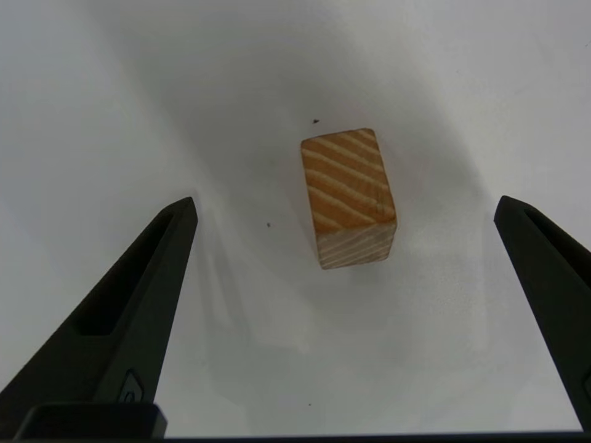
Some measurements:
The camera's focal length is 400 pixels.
Is it the spot at 537,239 or the triangular building blocks @ 349,197 that's farther from the camera? the triangular building blocks @ 349,197
what is distance of the spot at 572,371 to the camera 82 mm
For my depth test, please say which of the spot at 530,293 and the spot at 505,56 is the farther object. the spot at 505,56
how far between the spot at 572,371 and the triangular building blocks @ 349,197 71 mm
Looking at this photo, what's the depth of the spot at 520,168? 136 mm
If I'm looking through this camera, how far away is the spot at 465,177? 137 mm
